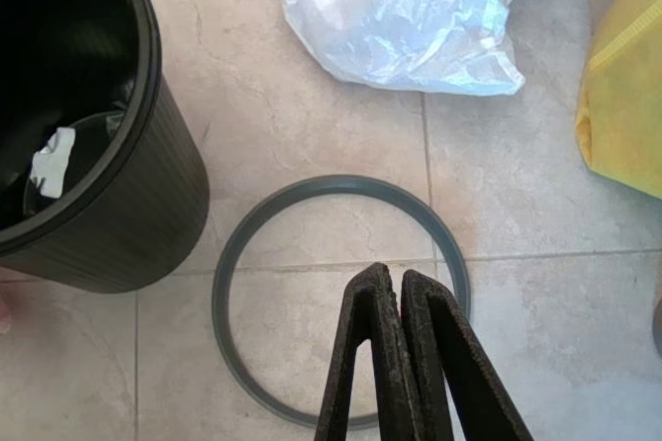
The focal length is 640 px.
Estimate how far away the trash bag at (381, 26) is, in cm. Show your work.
Physical size ≈ 20.8 cm
Edges: (291, 26), (505, 26)
Size in the image = 505 - 291 = 214 px
Distance from the camera = focal length * physical size / size in the image = 640 * 20.8 / 214 = 62.2 cm
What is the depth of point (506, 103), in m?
0.655
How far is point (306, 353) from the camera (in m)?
0.630
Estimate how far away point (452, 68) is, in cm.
58.0
